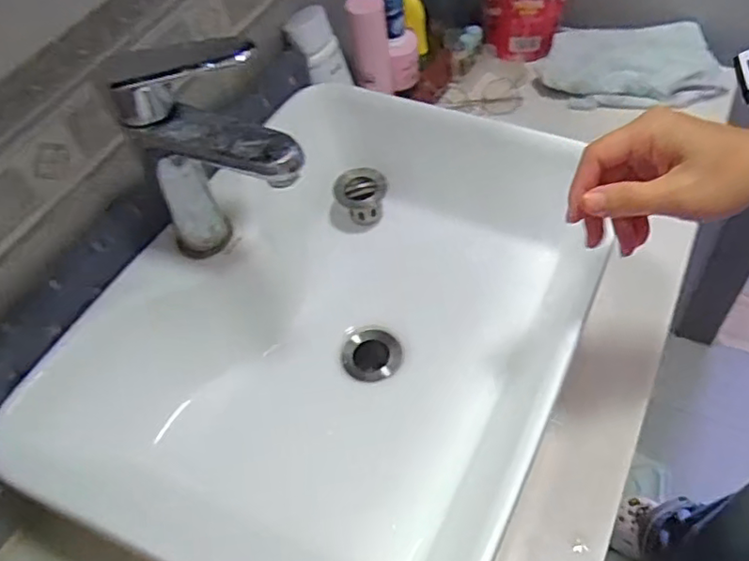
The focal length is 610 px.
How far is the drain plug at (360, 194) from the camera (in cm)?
65.6
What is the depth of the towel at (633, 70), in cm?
83.2
